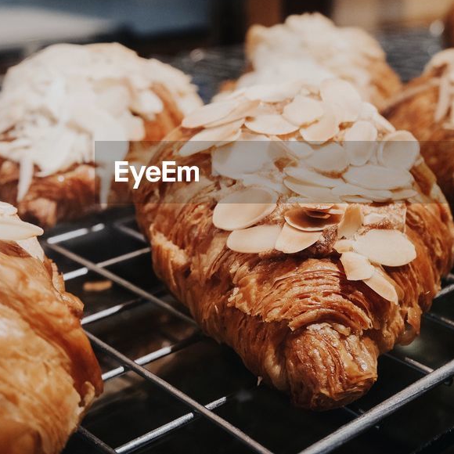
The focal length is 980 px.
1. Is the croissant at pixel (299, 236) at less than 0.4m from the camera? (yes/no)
yes
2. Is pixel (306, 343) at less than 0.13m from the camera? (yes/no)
no
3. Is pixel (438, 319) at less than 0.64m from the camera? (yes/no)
yes
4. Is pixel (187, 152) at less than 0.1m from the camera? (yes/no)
no
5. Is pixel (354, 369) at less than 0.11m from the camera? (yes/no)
no
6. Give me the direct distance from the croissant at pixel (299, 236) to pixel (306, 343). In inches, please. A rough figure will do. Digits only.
1
